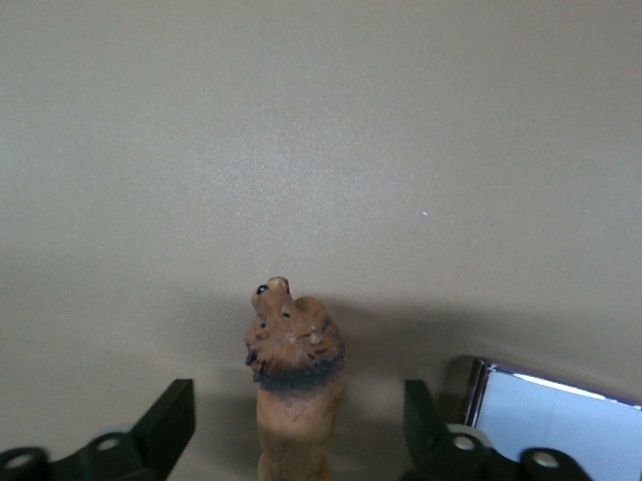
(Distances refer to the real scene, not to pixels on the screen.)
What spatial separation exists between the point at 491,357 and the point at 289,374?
4.09 inches

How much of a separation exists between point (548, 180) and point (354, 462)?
15.8 cm

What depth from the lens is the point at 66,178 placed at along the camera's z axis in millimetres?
194

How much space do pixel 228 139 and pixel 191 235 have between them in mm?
50

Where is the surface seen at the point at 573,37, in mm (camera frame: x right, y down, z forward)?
(113, -94, 175)

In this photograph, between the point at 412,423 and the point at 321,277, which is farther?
the point at 321,277

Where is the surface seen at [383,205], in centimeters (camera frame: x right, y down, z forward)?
(2.8, -1.8, 18.1)

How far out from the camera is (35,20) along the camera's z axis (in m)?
0.20

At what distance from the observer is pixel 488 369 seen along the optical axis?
16.8 cm

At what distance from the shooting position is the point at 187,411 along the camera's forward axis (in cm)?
14.5

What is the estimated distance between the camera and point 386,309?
18.1cm

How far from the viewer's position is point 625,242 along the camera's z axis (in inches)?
6.80

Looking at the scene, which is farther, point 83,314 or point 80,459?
point 83,314

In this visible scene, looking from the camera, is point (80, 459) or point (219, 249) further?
point (219, 249)

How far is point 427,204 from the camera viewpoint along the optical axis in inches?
7.06

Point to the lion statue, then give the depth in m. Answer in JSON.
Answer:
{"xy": [292, 386], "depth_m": 0.123}

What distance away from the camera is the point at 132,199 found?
0.628ft

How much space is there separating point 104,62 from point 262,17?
0.271 ft
